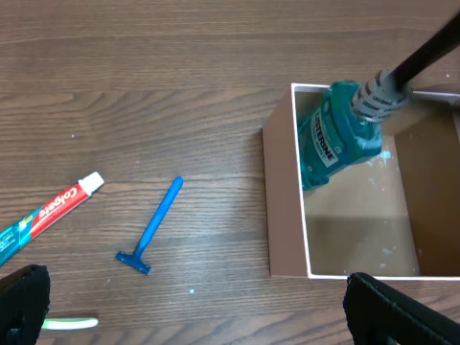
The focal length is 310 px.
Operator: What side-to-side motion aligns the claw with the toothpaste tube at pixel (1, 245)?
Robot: left by 8.2 in
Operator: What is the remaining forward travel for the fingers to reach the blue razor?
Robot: 7.6 in
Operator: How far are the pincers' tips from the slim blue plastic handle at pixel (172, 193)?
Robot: 10.5 in
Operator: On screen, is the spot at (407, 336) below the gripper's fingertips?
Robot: yes
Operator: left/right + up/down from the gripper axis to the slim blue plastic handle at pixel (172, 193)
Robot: left by 1.1 in, down by 4.2 in
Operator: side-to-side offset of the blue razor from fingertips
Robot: left by 2.7 in
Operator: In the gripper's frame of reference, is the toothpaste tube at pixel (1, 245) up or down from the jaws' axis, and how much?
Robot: down by 5.7 in
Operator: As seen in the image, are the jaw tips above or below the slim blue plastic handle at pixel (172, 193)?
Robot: below
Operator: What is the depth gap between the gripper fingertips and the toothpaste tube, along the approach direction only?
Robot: 7.6 in
